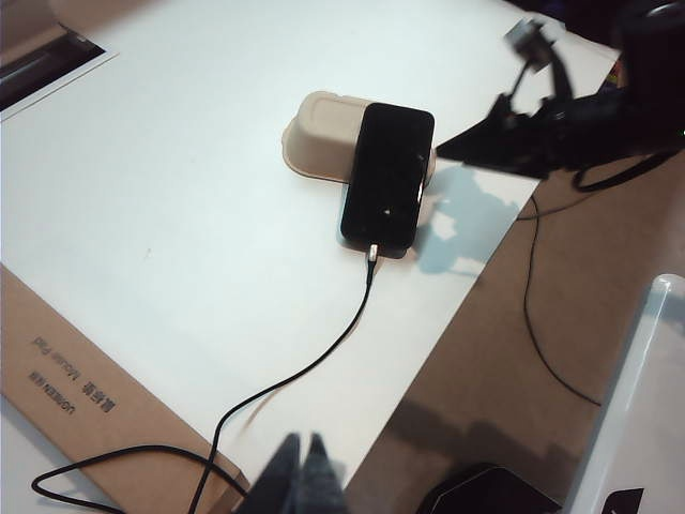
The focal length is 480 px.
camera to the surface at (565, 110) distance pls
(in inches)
~15.7 inches

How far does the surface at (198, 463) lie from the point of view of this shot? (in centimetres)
~34.8 centimetres

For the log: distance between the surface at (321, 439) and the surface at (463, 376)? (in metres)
~0.955 metres

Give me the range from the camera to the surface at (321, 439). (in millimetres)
~432 millimetres

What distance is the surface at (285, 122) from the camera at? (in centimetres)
~63.2 centimetres

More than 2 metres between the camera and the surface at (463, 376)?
No

